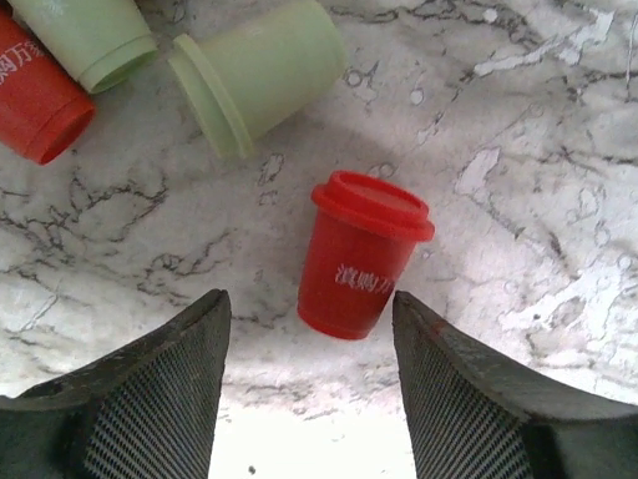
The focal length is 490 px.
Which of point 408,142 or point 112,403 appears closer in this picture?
point 112,403

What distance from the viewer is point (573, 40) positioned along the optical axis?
15.5 cm

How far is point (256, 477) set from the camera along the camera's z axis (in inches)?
6.67

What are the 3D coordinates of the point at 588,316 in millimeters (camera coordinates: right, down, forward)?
(93, 26, 167)

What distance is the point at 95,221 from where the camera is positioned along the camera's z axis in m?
0.156

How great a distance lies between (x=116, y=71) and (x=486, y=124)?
11.3 cm

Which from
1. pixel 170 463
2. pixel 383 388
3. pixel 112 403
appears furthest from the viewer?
pixel 383 388

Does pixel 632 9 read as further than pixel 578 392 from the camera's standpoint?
Yes

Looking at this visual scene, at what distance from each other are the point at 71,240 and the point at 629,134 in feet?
0.609

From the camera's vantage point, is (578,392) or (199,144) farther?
(199,144)

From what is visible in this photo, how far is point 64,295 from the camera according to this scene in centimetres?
15.9

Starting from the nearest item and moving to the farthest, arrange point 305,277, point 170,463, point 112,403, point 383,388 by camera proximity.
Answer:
point 112,403 < point 170,463 < point 305,277 < point 383,388

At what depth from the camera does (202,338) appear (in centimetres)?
11.7

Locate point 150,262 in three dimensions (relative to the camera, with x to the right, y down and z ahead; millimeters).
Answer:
(-55, 8, 159)

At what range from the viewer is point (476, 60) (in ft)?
0.508

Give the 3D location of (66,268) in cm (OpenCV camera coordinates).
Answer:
(-8.2, 1.0, 15.8)

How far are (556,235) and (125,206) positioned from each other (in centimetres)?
14.2

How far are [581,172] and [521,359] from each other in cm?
6.6

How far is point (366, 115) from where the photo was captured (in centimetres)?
15.6

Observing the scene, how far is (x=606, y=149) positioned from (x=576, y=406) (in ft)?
0.408

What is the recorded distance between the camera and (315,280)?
0.462 feet

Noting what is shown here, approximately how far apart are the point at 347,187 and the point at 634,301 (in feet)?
0.369

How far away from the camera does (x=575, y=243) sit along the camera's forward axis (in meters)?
0.164
